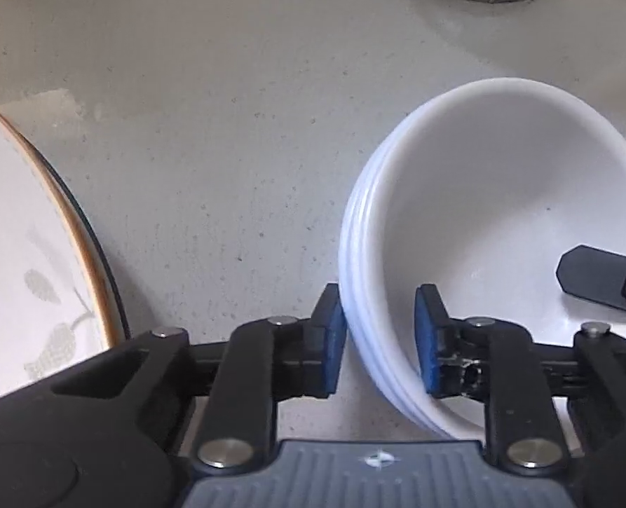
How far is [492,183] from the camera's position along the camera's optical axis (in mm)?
180

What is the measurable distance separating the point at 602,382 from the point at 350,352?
4.94 inches

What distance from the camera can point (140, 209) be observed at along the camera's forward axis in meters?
0.189

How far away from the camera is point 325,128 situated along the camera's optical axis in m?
0.208

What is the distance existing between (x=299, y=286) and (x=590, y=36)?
0.696ft

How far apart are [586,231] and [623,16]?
0.569 ft

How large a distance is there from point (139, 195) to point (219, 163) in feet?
0.110

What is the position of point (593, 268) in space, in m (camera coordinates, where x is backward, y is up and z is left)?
(-0.166, -0.007, -0.097)

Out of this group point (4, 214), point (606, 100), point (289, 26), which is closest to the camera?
point (4, 214)

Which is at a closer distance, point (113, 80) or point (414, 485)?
point (414, 485)

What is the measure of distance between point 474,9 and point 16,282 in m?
0.236

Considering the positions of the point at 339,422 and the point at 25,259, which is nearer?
the point at 25,259

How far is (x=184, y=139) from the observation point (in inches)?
7.70

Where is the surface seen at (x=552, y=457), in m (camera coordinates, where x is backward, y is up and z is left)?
(-0.060, -0.028, -0.030)

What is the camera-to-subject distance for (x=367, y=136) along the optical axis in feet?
0.692

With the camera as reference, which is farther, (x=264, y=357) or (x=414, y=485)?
(x=264, y=357)

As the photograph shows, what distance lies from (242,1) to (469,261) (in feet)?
0.473

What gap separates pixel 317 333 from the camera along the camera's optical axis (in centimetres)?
11.4

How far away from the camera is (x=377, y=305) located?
13.7 centimetres

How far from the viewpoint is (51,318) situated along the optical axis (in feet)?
0.517

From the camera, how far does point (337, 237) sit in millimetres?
202

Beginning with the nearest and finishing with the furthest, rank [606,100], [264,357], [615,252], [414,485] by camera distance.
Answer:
[414,485] < [264,357] < [615,252] < [606,100]

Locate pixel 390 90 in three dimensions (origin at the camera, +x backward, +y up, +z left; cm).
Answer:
(-21.6, 6.9, -3.3)
